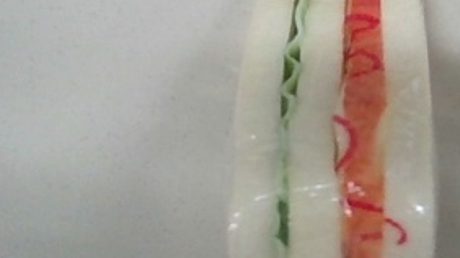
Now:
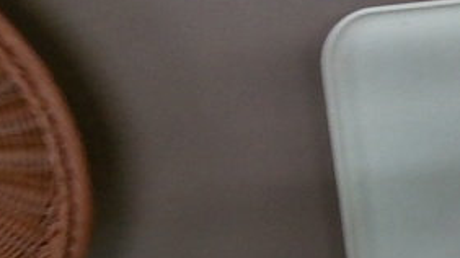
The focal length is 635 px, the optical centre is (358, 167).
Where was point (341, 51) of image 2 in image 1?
out of view
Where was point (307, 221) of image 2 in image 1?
out of view
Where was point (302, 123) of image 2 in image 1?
out of view
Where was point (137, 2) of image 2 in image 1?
out of view
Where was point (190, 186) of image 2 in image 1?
out of view
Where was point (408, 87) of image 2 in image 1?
out of view
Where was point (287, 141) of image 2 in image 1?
out of view
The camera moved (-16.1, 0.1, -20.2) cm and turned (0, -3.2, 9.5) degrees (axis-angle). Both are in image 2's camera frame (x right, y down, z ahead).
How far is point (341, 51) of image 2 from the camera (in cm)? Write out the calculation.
In image 1: out of view, so can't triangulate
Depth ≈ 39.4 cm
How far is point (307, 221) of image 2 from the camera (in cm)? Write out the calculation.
In image 1: out of view, so can't triangulate
Depth ≈ 43.8 cm
